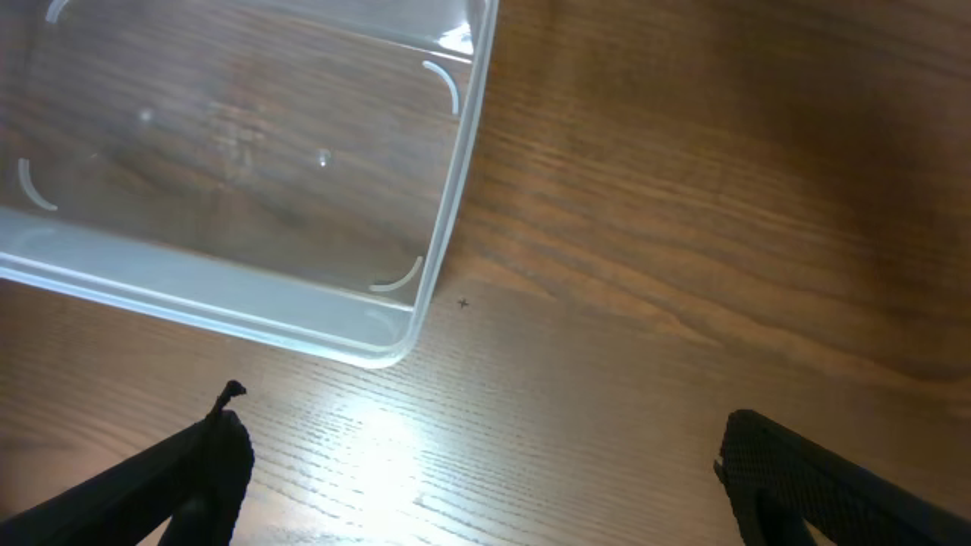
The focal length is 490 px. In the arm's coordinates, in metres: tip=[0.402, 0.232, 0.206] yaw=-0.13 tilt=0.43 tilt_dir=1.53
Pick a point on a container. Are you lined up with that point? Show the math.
Container: at (237, 137)
Going straight down, the gripper lands at: (497, 325)
Offset right in the picture ≈ -0.166 m
Offset up in the picture ≈ 0.120 m
Picture right, in the arm's axes = (cos(yaw), sin(yaw)) = (cos(-0.13), sin(-0.13)) = (0.992, -0.130)
Picture up, in the arm's axes = (-sin(yaw), cos(yaw)) = (0.130, 0.992)
Move = offset right × picture right + offset up × picture up = -0.166 × (0.992, -0.130) + 0.120 × (0.130, 0.992) = (-0.149, 0.141) m
New position = tip + move = (0.402, 0.232) + (-0.149, 0.141) = (0.253, 0.373) m
Distance to move = √((-0.149)² + 0.141²) = 0.205 m
Lined up (within 0.02 m)? 0.205 ≥ 0.02, so no
